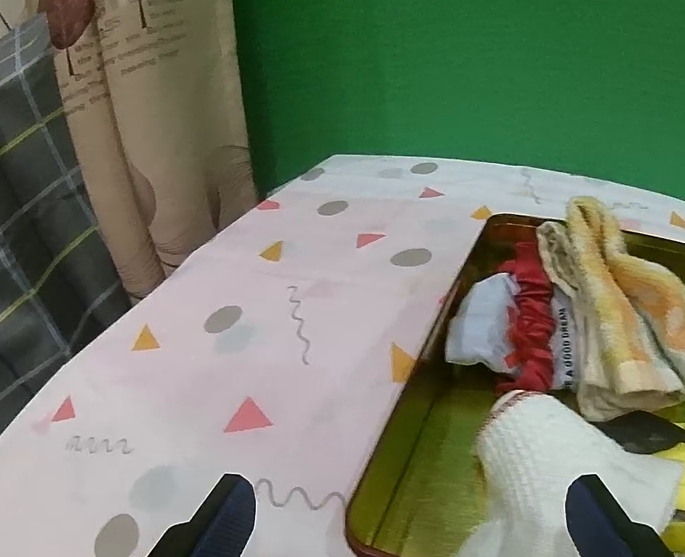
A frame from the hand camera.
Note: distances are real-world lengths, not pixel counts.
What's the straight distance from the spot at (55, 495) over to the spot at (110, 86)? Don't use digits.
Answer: Thirty-nine centimetres.
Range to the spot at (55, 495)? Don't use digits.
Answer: Twenty-two centimetres.
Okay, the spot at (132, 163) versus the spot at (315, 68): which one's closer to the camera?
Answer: The spot at (132, 163).
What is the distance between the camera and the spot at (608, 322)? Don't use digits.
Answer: Eighteen centimetres.
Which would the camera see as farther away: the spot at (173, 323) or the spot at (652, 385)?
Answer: The spot at (173, 323).
